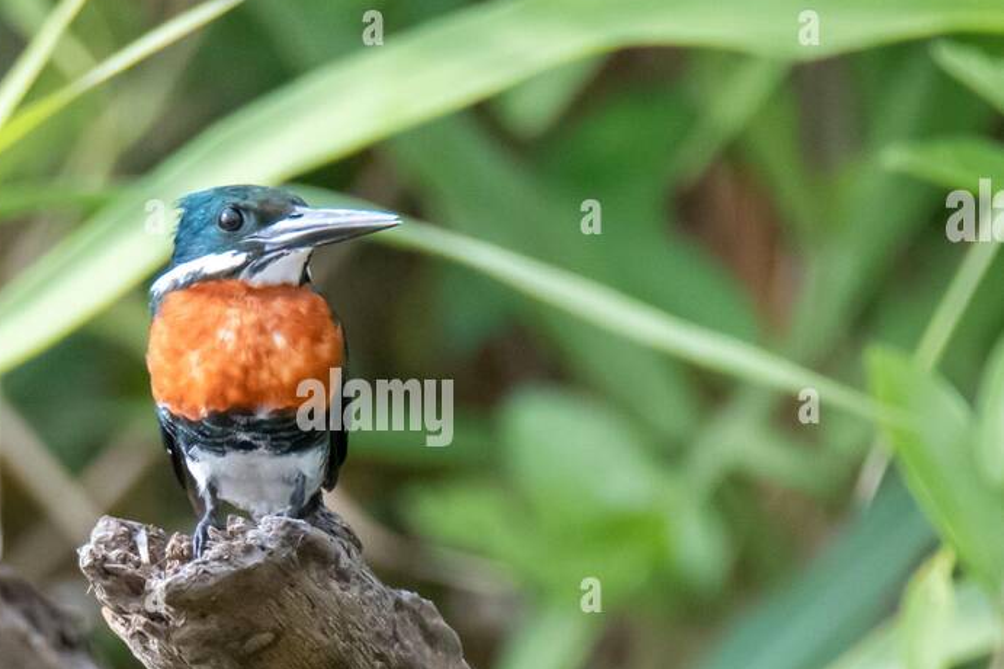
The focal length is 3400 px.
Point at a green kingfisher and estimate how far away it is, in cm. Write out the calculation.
Location: (249, 352)
Edges: (196, 554), (257, 191)
Apparent size = sqrt((257 - 196)^2 + (554 - 191)^2) = 368 px
Actual size: about 12.8 cm
Depth = focal length * actual size / apparent size = 3400 * 12.8 / 368 = 118.3 cm
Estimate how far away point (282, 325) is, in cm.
116.4
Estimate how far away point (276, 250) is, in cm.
118.6
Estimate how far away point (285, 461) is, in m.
1.188
